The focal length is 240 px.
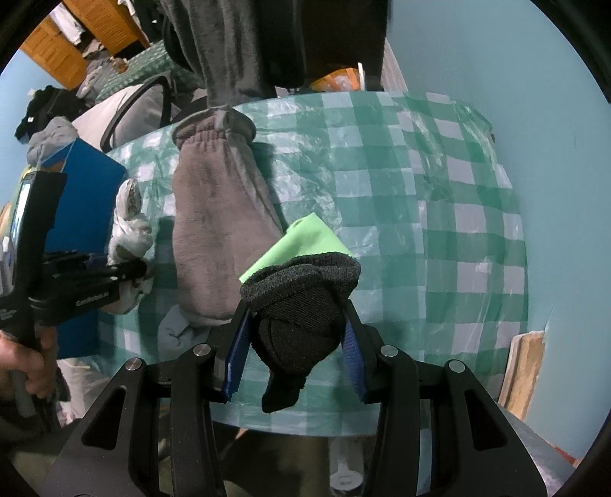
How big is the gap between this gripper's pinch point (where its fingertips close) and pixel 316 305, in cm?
3.3

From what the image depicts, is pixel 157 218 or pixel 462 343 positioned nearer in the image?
pixel 462 343

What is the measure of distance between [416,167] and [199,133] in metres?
0.221

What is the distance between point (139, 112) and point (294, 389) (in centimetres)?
129.6

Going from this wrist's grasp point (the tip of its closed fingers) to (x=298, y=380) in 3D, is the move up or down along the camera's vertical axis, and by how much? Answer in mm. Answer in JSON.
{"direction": "down", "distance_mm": 29}

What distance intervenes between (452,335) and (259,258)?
191mm

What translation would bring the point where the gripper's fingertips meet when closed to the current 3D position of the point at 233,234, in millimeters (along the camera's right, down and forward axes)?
(-54, -48, 68)

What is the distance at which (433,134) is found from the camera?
213 mm

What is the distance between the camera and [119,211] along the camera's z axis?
0.621 feet

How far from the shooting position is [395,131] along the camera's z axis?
0.730ft

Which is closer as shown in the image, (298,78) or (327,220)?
(327,220)

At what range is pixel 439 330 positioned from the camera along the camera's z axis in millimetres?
177

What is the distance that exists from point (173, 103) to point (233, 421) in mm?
1567

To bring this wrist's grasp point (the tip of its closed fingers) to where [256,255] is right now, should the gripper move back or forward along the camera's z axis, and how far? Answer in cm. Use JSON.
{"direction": "forward", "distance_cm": 6.3}

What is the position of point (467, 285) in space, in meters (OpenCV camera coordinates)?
(0.164, 0.036, 0.179)

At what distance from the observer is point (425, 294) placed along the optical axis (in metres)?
0.187

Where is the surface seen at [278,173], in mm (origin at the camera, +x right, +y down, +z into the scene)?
(-17, -77, 237)

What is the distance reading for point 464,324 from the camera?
17.2cm

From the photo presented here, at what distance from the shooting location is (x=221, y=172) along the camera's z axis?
0.199 meters

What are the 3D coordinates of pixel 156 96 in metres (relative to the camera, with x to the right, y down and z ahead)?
(-0.750, -0.819, 0.912)

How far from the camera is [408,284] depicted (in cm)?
19.2

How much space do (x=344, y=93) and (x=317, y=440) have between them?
1.294 feet

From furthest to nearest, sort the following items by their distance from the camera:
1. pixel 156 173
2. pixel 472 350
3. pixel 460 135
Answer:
pixel 156 173 → pixel 460 135 → pixel 472 350

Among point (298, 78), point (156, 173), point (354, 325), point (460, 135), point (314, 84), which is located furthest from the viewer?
point (314, 84)

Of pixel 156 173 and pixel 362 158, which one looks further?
pixel 156 173

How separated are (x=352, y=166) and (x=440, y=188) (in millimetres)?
95

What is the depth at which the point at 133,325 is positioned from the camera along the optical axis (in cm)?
23.7
